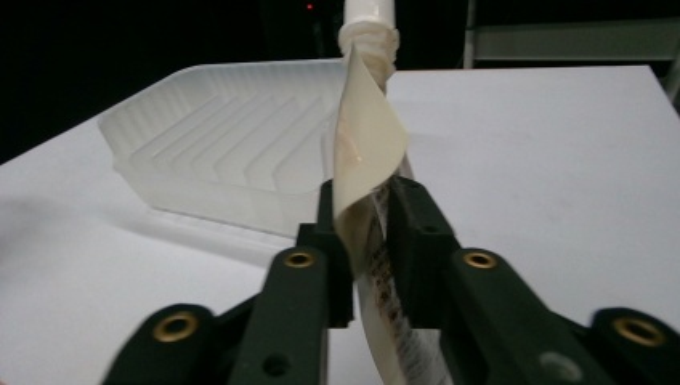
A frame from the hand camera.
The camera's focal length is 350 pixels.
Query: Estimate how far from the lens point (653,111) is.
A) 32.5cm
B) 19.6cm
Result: A
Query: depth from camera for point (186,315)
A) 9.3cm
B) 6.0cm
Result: B
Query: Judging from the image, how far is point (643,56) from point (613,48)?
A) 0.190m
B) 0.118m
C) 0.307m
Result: B
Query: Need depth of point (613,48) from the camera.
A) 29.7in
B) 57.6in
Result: B
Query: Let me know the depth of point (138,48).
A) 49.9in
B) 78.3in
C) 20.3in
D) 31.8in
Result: A
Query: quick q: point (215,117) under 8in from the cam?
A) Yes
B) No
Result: B
